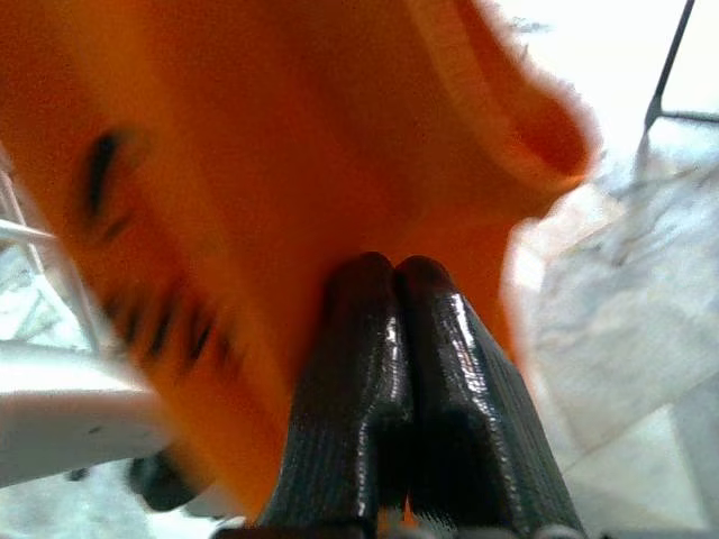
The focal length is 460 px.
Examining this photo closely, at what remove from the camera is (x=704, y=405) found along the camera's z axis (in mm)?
663

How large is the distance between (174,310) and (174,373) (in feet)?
0.06

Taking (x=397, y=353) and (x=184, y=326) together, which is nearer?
(x=397, y=353)

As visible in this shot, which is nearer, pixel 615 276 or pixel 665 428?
pixel 665 428

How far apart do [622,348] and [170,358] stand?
0.81 m

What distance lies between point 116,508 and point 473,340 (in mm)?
986

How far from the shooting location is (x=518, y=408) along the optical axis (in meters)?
0.06

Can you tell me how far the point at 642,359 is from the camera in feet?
2.38

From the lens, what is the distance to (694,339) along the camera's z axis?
0.72 meters

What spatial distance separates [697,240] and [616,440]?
41.9cm

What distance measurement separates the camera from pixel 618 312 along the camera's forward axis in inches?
30.85

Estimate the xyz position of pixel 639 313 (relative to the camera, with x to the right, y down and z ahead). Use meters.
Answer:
(0.479, 0.083, 0.772)

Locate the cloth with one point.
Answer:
(260, 168)

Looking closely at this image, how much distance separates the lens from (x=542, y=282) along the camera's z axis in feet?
2.82

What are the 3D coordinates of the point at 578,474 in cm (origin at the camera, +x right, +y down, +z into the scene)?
(31.7, 30.4, 65.5)

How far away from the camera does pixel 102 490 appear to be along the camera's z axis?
85.3 centimetres

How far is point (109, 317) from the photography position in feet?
0.33

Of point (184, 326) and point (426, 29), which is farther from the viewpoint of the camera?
point (184, 326)
